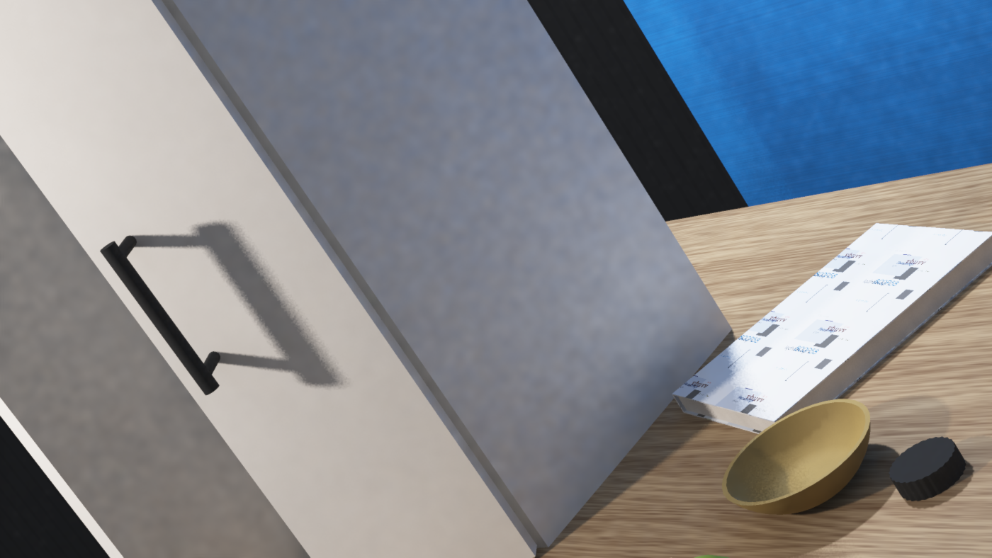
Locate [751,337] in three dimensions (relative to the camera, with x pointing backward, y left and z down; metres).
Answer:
(-1.307, -0.177, 0.040)

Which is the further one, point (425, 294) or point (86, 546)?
point (86, 546)

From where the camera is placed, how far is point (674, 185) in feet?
13.51

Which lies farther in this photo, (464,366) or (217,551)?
(217,551)

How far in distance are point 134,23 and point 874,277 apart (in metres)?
0.52

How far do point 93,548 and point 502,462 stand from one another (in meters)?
3.69

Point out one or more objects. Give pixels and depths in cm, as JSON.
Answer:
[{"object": "bowl", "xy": [800, 459], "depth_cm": 113.9}, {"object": "book", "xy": [837, 325], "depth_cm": 124.5}]

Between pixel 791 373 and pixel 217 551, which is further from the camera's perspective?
pixel 217 551

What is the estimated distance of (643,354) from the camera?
1.32 metres

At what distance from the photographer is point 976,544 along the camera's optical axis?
0.97m

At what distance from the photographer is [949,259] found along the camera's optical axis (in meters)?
1.23

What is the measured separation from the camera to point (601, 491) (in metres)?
1.27

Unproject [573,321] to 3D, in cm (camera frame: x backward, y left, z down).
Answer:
(-128.9, -5.3, 2.9)

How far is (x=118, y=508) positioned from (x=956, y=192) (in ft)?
2.10

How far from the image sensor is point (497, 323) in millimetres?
1246

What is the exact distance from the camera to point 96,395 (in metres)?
1.35

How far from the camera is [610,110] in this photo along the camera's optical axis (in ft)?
13.35

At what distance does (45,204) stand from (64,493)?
8.17 inches
